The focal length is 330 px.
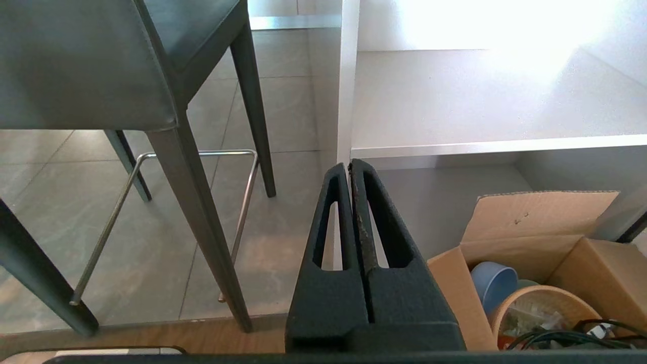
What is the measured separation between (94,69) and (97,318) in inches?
25.96

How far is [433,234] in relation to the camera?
742 mm

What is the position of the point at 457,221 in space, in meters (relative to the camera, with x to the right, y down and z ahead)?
(0.312, 0.091, 0.767)

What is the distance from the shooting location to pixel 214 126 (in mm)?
1281

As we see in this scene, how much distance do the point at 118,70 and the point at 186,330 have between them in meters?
0.60

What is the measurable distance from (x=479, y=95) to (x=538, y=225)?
0.26 m

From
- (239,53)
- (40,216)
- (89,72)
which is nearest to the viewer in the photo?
(89,72)

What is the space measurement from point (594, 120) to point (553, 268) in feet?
1.16

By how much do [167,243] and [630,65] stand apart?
1089mm

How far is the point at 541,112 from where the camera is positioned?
0.49 meters

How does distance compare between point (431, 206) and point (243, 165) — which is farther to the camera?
point (243, 165)

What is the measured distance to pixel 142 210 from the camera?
37.75 inches

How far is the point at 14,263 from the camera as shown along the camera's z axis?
0.53 metres

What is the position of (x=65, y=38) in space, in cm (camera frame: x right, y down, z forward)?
(-23.6, -13.1, 28.8)

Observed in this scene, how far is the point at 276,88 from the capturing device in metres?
1.49

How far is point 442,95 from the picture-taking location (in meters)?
0.53

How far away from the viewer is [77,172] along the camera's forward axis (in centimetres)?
108.3

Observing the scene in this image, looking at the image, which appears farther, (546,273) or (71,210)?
(71,210)

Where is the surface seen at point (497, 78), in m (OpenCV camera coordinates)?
(0.303, -0.186, 0.571)

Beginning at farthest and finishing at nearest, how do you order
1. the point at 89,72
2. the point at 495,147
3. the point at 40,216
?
the point at 40,216 → the point at 495,147 → the point at 89,72

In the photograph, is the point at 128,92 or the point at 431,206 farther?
the point at 431,206

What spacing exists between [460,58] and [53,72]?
0.64 meters

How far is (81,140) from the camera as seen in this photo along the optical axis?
3.974 ft
